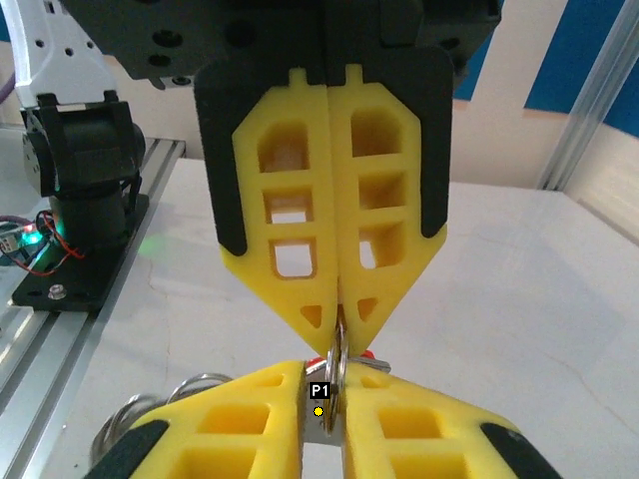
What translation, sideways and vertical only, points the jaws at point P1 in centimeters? 0.1 left and 0.9 down
